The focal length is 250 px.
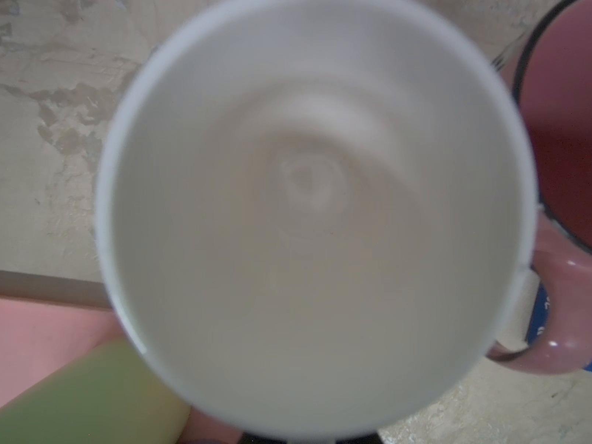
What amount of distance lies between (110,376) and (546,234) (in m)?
0.20

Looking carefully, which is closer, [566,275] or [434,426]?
[566,275]

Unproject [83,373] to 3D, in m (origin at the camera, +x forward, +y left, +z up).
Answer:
(0.137, 0.110, -0.074)

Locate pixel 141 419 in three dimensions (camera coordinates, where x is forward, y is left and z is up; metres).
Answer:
(0.135, 0.080, -0.096)

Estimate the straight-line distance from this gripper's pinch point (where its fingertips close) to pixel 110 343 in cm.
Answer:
14.9

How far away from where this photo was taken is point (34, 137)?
7.50 inches

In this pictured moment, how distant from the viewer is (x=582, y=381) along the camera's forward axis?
0.18 metres

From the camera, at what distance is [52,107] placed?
0.19 m

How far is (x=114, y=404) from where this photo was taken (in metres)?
0.13

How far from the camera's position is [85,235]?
187 millimetres

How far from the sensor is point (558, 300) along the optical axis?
0.08 meters

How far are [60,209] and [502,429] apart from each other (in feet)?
1.18

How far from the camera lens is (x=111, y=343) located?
0.17 m

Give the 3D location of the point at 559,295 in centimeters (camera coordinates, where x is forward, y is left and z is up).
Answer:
(7.8, -8.7, -2.3)

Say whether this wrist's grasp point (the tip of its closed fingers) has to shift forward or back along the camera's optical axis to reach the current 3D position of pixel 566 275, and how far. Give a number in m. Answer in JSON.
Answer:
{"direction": "back", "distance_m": 0.017}

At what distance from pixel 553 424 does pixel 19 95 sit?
46.2 cm

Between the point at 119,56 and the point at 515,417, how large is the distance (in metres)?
0.39

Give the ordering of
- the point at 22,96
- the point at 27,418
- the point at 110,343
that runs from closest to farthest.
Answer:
the point at 27,418, the point at 110,343, the point at 22,96

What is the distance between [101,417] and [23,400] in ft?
0.11

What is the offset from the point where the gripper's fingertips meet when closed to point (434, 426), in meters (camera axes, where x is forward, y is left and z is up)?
(0.087, -0.099, -0.094)

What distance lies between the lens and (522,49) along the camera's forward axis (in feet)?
0.23

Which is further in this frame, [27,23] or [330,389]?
[27,23]

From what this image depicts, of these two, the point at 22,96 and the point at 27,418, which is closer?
the point at 27,418

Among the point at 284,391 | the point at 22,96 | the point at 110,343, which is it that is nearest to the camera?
the point at 284,391

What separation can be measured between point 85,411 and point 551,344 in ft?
0.62

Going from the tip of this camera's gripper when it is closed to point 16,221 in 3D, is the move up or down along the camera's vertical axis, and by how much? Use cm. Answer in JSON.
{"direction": "up", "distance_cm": 5.0}

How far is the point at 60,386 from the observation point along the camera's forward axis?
0.420ft
